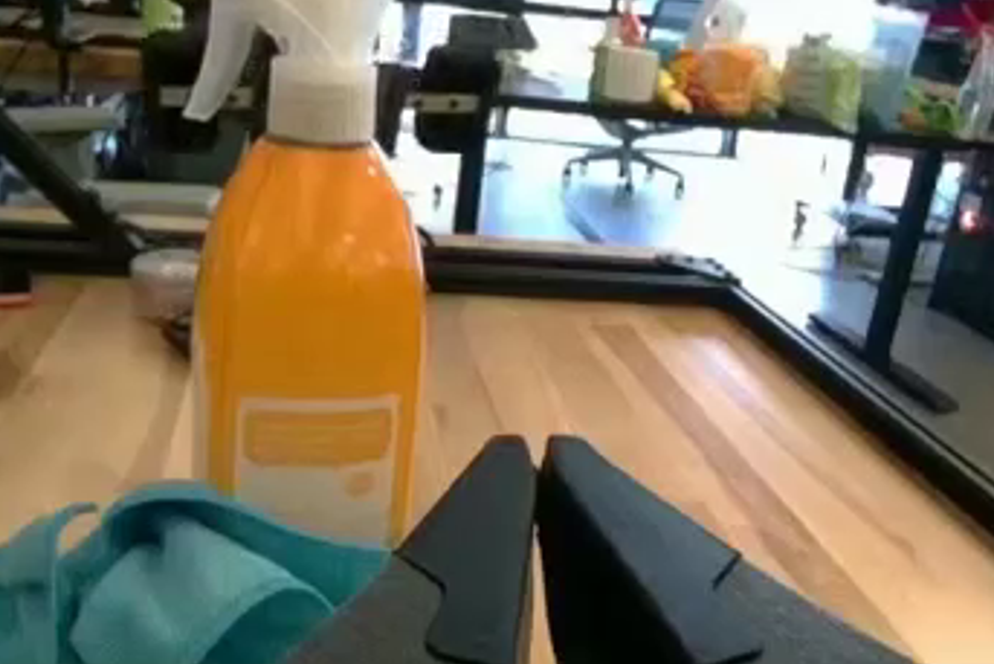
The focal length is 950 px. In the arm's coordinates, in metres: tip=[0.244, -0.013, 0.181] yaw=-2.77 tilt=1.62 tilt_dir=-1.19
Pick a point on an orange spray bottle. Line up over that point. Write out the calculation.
Orange spray bottle: at (308, 285)
Spot straight below the gripper: below the picture
Error right in the picture ≈ -0.051 m
Error up in the picture ≈ 0.150 m
Picture right, in the arm's axes = (cos(yaw), sin(yaw)) = (cos(-2.77), sin(-2.77)) = (-0.932, -0.363)
Picture up, in the arm's axes = (-sin(yaw), cos(yaw)) = (0.363, -0.932)
Move = error right · picture right + error up · picture up = -0.051 · (-0.932, -0.363) + 0.150 · (0.363, -0.932) = (0.102, -0.121) m
Target = tip + move = (0.244, -0.013) + (0.102, -0.121) = (0.346, -0.134) m
Length of the move = √(0.102² + (-0.121)²) = 0.158 m
Lined up already (within 0.02 m)? 0.158 ≥ 0.02, so no
